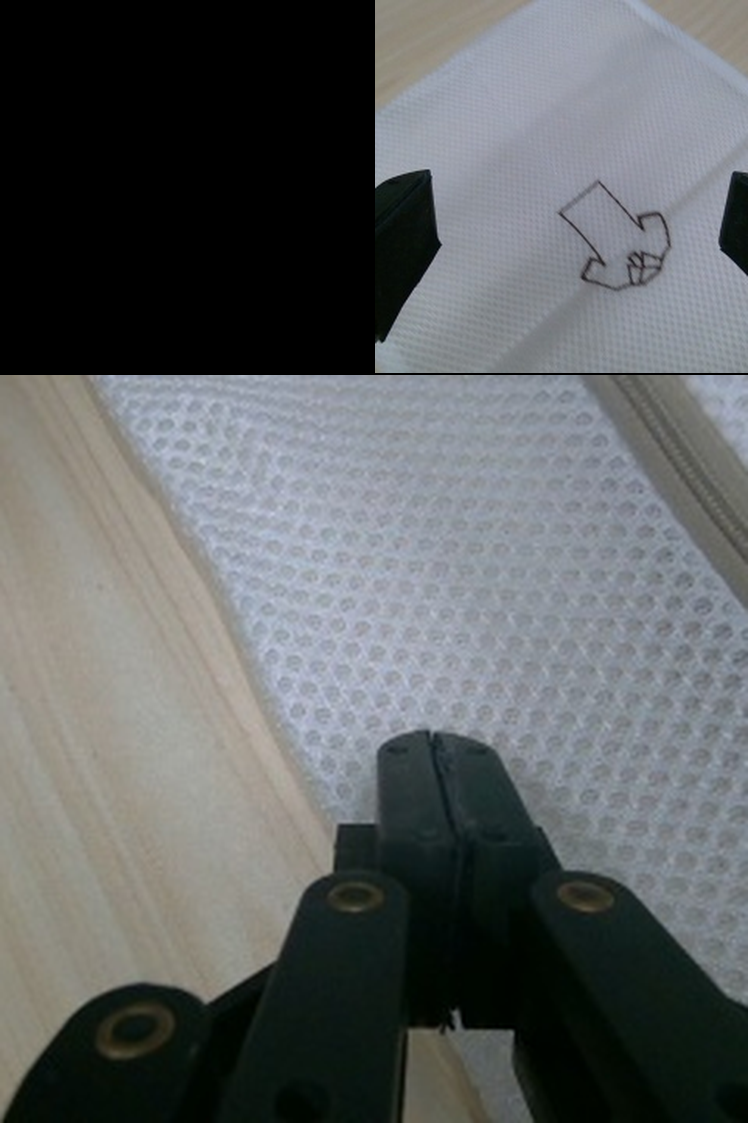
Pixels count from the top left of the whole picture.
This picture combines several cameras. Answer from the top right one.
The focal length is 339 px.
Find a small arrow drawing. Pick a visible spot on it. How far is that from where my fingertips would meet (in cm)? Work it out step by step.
Where the fingertips would meet: at (585, 192), depth ≈ 11.2 cm
Small arrow drawing: at (618, 236), depth ≈ 21.1 cm
Ahead = object depth - fingertip depth = 21.1 - 11.2 = 9.9 cm
Right of the fingertips ≈ 2.9 cm
Down from the fingertips ≈ 2.9 cm
Distance = sqrt(ahead^2 + right^2 + down^2) = sqrt(9.9^2 + 2.9^2 + 2.9^2) = 10.7 cm
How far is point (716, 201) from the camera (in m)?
0.215
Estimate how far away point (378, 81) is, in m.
0.262
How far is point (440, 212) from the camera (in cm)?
22.3
